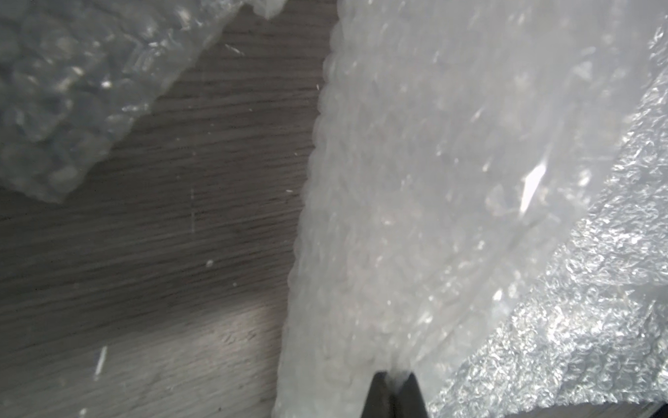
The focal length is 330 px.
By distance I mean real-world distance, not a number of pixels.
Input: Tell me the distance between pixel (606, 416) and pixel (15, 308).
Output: 14 inches
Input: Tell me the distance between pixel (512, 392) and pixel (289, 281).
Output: 6 inches
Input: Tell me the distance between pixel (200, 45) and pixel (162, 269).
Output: 3 inches
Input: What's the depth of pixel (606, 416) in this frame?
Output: 10 inches
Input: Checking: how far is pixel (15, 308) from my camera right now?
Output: 4 inches
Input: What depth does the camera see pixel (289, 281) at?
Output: 5 inches
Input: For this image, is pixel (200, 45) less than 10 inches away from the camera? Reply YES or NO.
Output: YES
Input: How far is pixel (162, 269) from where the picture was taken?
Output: 5 inches
